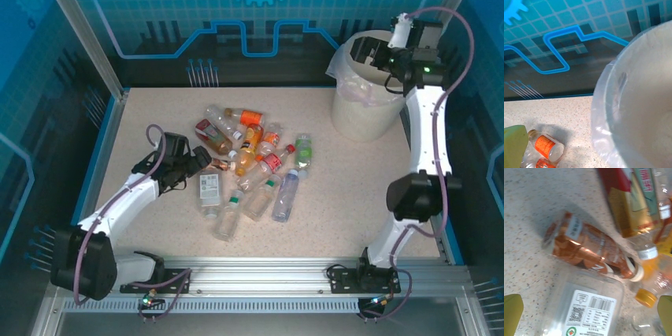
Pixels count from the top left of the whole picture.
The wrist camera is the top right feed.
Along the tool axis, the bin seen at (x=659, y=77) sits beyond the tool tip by 20.3 cm.
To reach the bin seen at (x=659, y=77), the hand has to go right.
